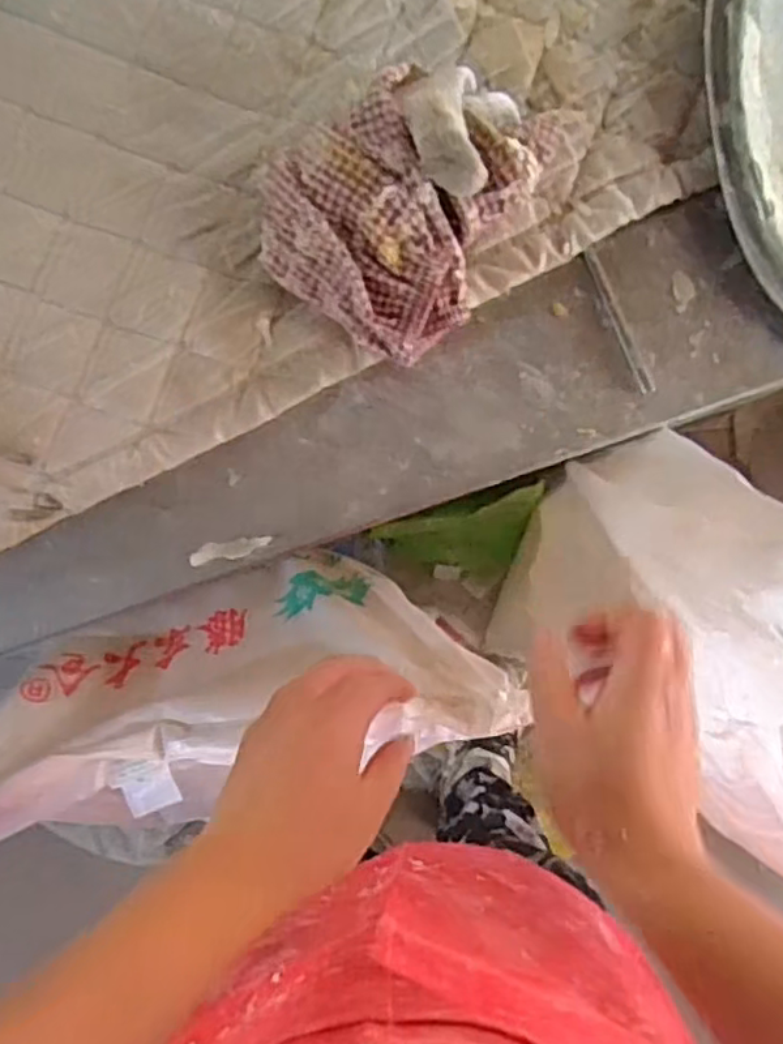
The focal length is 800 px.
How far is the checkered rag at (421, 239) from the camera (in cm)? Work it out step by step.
Edge pixels: (575, 116), (378, 356)
Actual size ≈ 15.2 cm
Size in pixels = √((575 − 378)² + (356 − 116)²) = 310 px
Depth = focal length × actual size / size in pixels = 800 × 15.2 / 310 = 39.2 cm
